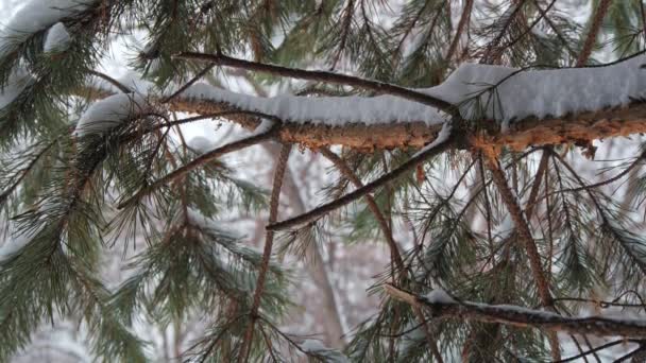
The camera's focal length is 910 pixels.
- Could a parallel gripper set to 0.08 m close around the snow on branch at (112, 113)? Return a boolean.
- true
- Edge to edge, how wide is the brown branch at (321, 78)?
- 0.01 m, roughly.
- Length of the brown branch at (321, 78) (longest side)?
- About 0.36 m.
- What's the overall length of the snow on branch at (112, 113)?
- Probably 0.11 m.
